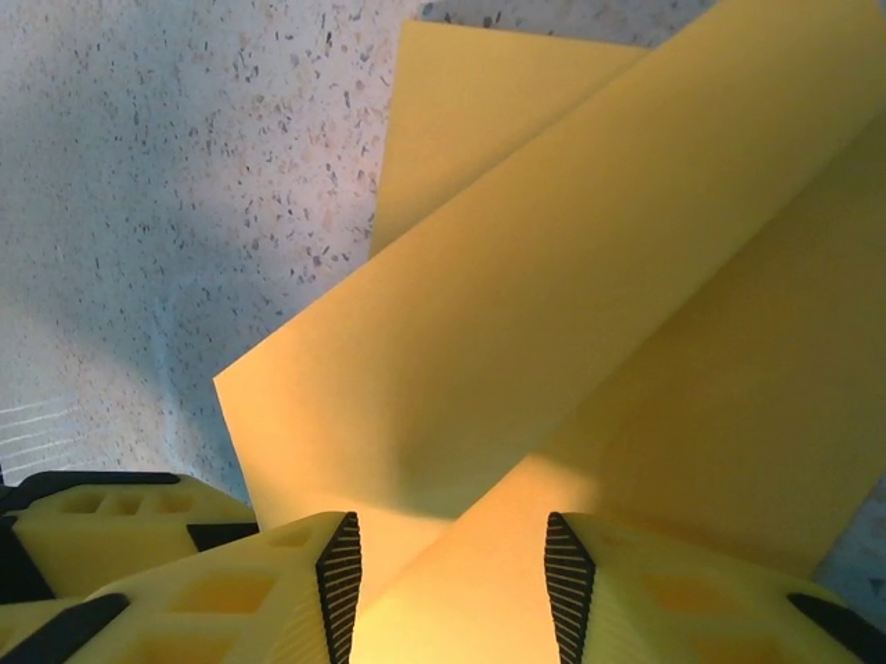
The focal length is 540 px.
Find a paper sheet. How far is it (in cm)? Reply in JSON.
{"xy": [395, 379], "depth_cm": 10.3}
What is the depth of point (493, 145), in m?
0.096
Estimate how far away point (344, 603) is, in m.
0.083
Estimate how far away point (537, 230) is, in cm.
8.6
